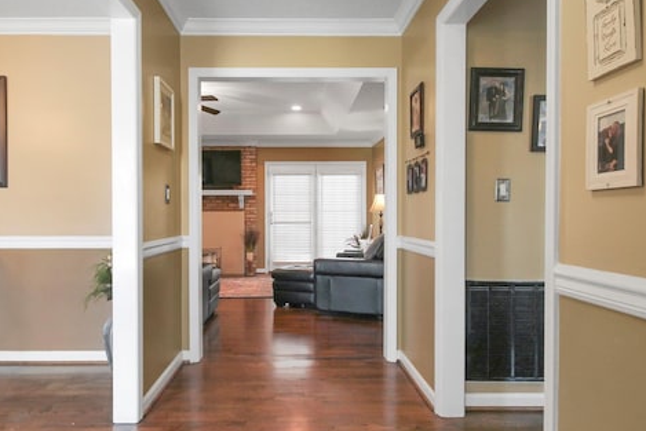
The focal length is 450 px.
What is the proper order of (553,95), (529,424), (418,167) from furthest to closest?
(418,167), (529,424), (553,95)

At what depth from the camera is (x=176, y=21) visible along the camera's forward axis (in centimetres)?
324

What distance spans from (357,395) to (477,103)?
73.6 inches

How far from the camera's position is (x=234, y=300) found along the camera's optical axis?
593 centimetres

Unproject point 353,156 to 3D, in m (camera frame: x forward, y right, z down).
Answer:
(8.92, 0.57, -1.15)

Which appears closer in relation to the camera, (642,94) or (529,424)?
(642,94)

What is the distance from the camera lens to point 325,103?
21.5 feet

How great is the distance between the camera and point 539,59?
8.95 feet

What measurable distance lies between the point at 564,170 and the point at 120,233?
6.56ft

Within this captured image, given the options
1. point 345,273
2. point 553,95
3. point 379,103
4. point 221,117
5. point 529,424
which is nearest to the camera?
point 553,95

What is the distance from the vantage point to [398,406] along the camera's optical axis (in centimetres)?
264

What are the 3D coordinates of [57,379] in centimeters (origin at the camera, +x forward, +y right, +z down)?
(291, -183, 113)

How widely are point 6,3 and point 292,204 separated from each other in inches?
247

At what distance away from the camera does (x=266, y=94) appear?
19.8ft

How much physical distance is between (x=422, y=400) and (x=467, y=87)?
1862 millimetres

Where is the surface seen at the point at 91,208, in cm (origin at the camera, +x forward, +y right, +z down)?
(328, -176, -5)

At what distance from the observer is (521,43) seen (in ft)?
8.91

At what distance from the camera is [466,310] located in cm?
268

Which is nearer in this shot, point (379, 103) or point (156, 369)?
point (156, 369)

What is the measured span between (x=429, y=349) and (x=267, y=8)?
256 cm

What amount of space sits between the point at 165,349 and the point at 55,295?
1.08m

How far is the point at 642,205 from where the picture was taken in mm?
1129

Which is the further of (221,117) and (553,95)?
(221,117)
